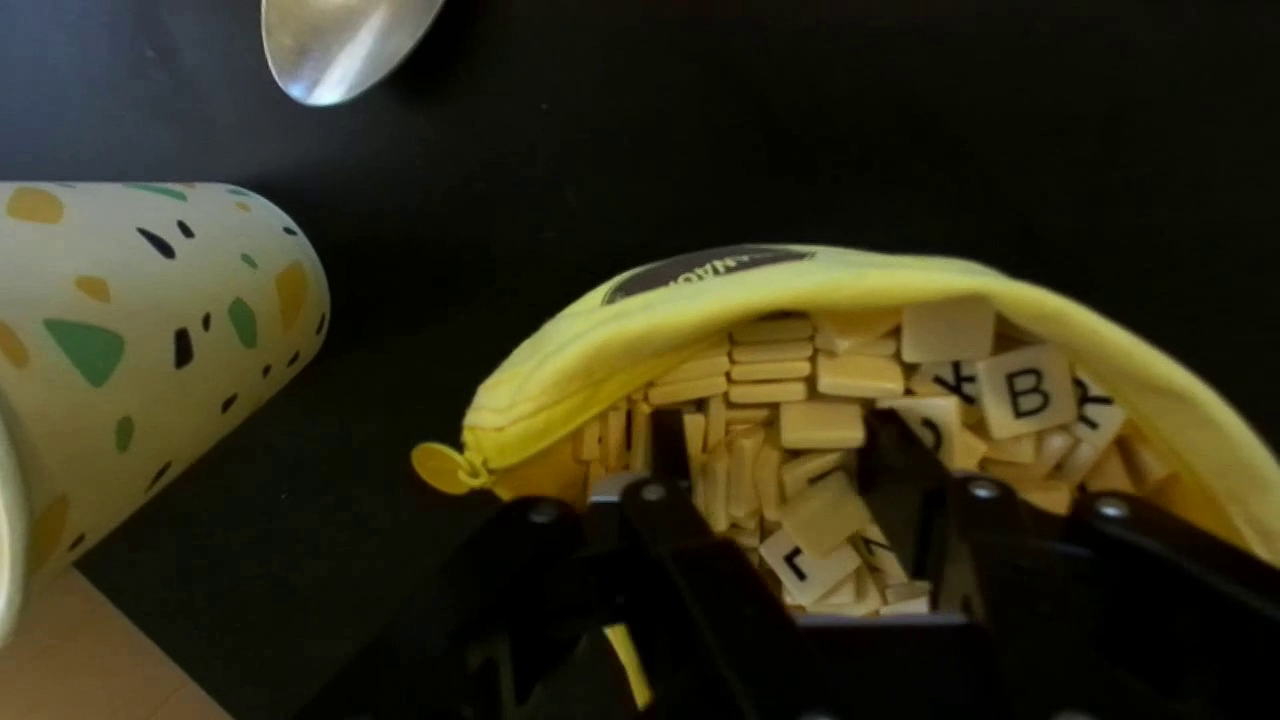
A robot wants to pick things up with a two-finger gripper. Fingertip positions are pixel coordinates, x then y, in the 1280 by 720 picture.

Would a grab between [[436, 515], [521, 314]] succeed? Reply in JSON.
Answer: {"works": true}

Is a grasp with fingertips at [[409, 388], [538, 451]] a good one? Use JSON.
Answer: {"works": true}

